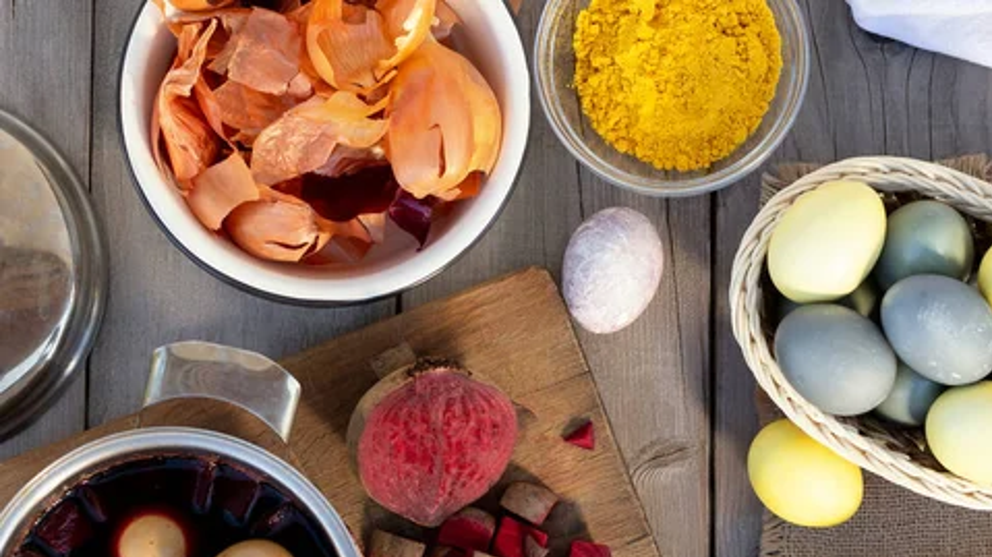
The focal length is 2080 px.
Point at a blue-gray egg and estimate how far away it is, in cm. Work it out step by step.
Position in the image: (835, 359)
Edges: (783, 319), (885, 396)
Size in pixels = sqrt((885 - 783)^2 + (396 - 319)^2) = 128 px
True size: about 5.3 cm
Distance = focal length * true size / size in pixels = 2080 * 5.3 / 128 = 86.1 cm
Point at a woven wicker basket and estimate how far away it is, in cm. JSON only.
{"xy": [912, 444], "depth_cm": 90.1}
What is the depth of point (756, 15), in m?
0.934
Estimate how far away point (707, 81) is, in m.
0.920
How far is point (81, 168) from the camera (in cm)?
96.0
